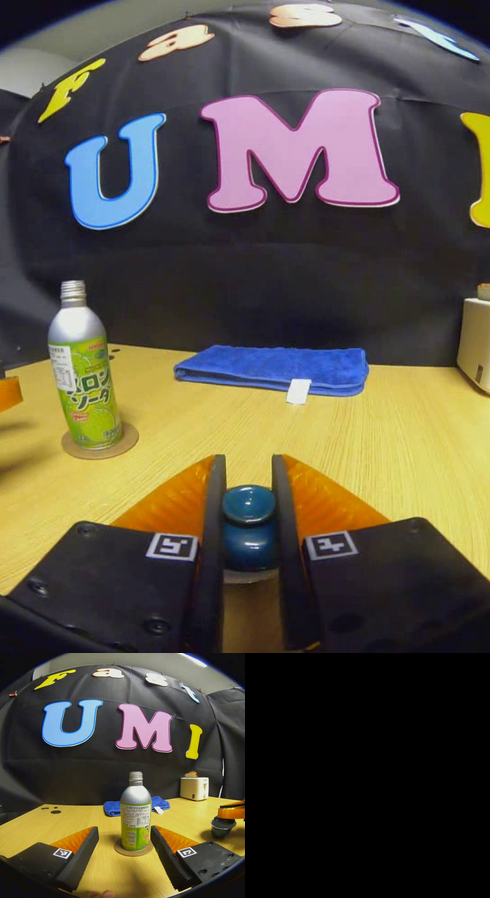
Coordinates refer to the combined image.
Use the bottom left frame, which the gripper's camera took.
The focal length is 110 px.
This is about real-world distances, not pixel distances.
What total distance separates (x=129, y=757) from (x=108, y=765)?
0.101 m

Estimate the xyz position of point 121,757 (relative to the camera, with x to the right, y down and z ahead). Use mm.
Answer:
(-5, -88, 465)

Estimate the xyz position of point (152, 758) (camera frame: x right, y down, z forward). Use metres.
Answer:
(0.143, -0.093, 0.499)

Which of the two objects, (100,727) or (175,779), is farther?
(175,779)

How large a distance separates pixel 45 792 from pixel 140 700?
0.685 metres

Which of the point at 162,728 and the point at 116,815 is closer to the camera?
the point at 116,815

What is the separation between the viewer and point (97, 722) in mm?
406

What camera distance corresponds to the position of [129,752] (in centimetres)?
46.8

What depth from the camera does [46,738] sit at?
0.361m

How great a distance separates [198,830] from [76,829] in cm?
33.1

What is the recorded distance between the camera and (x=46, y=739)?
0.362 m

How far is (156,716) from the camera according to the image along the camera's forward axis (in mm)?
449

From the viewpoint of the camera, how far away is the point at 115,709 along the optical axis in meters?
0.410

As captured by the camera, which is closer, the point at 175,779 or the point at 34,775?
the point at 34,775

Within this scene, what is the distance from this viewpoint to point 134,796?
0.533ft

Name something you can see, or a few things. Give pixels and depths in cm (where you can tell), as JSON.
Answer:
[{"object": "round cork coaster", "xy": [133, 852], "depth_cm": 15.6}, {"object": "dark teacup", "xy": [221, 828]}]

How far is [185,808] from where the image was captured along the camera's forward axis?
386 millimetres

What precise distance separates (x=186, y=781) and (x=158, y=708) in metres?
0.482
